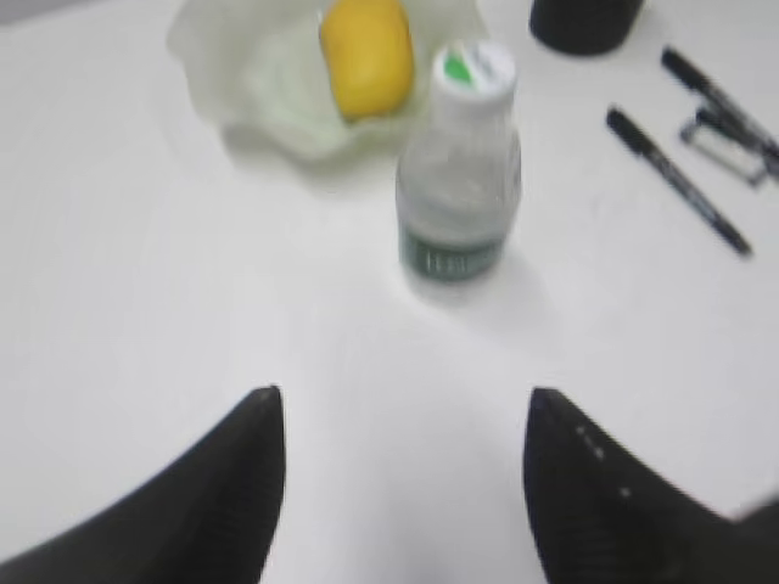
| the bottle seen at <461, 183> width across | 53 mm. |
